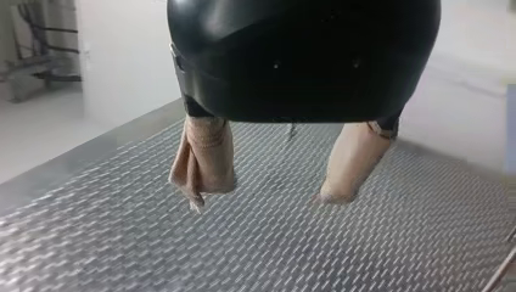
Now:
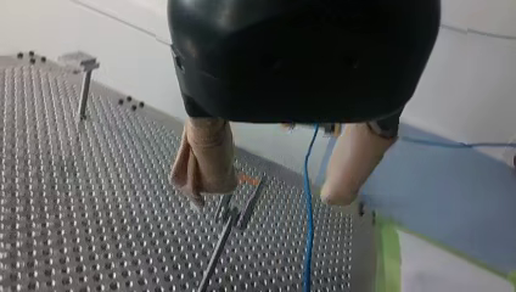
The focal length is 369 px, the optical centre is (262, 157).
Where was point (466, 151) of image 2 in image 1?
out of view
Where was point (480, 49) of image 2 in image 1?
out of view
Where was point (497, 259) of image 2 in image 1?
out of view
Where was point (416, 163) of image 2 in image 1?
out of view
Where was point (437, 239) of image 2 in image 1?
out of view
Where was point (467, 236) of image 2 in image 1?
out of view
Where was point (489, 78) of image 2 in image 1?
out of view
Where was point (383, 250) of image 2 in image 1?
out of view
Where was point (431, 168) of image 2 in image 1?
out of view
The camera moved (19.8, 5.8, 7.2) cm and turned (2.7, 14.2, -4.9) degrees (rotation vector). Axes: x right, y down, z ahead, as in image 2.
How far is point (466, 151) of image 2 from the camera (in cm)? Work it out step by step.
In image 1: out of view, so can't triangulate
Depth by eye ≈ 115.9 cm
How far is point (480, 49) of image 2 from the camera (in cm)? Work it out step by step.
In image 1: out of view, so can't triangulate
Depth by eye ≈ 113.9 cm
